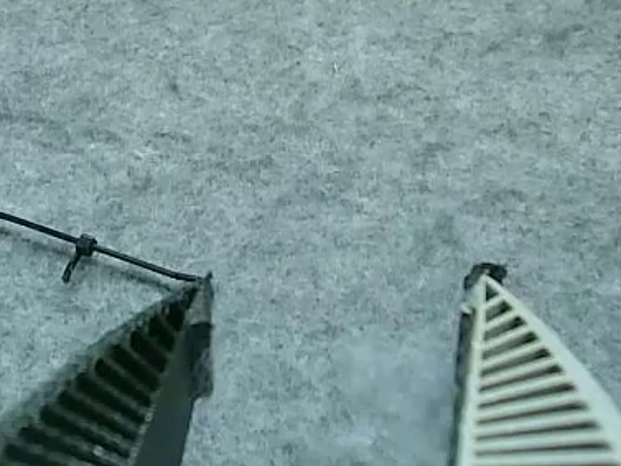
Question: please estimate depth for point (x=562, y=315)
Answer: 19.9 centimeters

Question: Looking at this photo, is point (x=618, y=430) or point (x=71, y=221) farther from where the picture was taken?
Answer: Point (x=71, y=221)

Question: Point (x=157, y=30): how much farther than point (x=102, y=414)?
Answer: 14.2 centimeters

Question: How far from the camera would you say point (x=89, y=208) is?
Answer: 20.9 centimeters

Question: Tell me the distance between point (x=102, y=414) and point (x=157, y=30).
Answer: 17.0 centimeters

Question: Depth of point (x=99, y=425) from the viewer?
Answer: 9.4 centimeters

